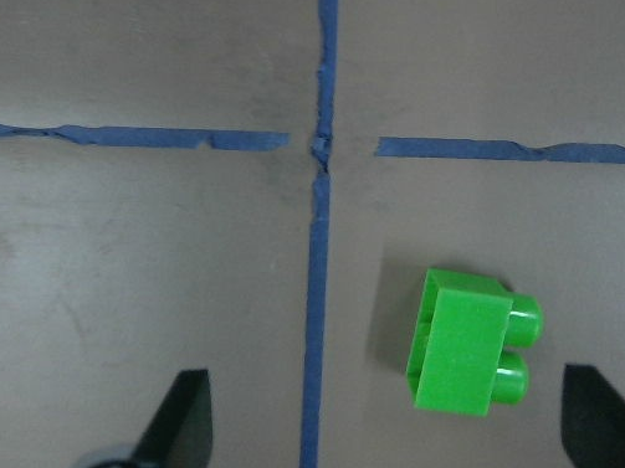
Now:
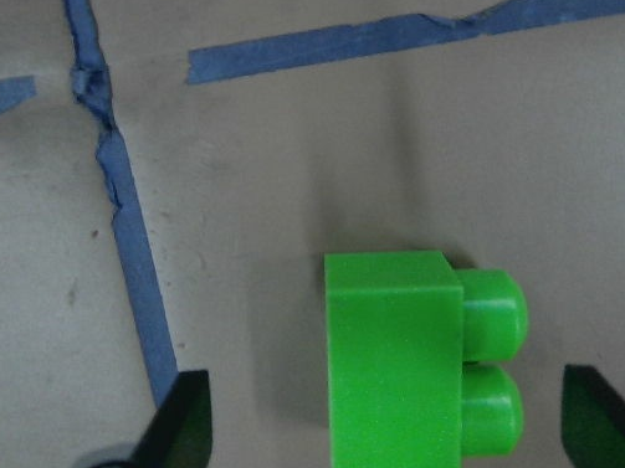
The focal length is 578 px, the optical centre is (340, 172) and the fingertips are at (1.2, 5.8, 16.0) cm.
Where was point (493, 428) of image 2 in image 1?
[509, 388]
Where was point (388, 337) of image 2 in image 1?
[466, 321]
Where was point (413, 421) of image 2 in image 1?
[469, 373]
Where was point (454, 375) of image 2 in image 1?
[496, 352]
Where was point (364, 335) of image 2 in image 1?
[454, 318]
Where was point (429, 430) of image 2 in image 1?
[476, 380]
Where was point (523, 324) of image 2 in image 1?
[540, 330]
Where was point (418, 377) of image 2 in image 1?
[477, 348]
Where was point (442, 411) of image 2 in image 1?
[486, 372]
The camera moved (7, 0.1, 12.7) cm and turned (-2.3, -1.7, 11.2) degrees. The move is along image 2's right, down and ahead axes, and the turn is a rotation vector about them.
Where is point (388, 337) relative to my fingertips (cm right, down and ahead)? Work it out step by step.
Same point in image 1: (466, 321)
Lens distortion: small
Corrected for the turn = (466, 321) rotated by (2.3, 1.7, -11.2) degrees = (507, 269)
Shift in x = 507 - 388 = 119 px
Pixels from centre = 507 - 340 = 167 px
Depth = (focal length × move right - pixels from centre × move ahead) / shift = (578 × 7 - 167 × 12.7) / 119 = (4046 - 2120.9) / 119 = 1925.1 / 119 = 16.2 cm
Right of the camera = (x - centre x) × depth / focal length = (388 - 340) × 16.2 / 578 = 1.3 cm
Down from the camera = (y - centre y) × depth / focal length = (337 - 172) × 16.2 / 578 = 4.6 cm
From the fingertips = (right, down, depth) - fingertips = (1.3, 4.6, 16.2) - (1.2, 5.8, 16.0) = (0.1, -1.2, 0.2) cm
Between the fingers? maybe
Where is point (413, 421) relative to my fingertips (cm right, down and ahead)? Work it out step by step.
Same point in image 1: (469, 373)
Lens distortion: small
Corrected for the turn = (469, 373) rotated by (2.3, 1.7, -11.2) degrees = (520, 319)
Shift in x = 520 - 413 = 107 px
Pixels from centre = 520 - 340 = 180 px
Depth = (focal length × move right - pixels from centre × move ahead) / shift = (578 × 7 - 180 × 12.7) / 107 = (4046 - 2286) / 107 = 1760 / 107 = 16.4 cm
Right of the camera = (x - centre x) × depth / focal length = (413 - 340) × 16.4 / 578 = 2.1 cm
Down from the camera = (y - centre y) × depth / focal length = (421 - 172) × 16.4 / 578 = 7.1 cm
From the fingertips = (right, down, depth) - fingertips = (2.1, 7.1, 16.4) - (1.2, 5.8, 16.0) = (0.9, 1.3, 0.4) cm
Between the fingers? maybe
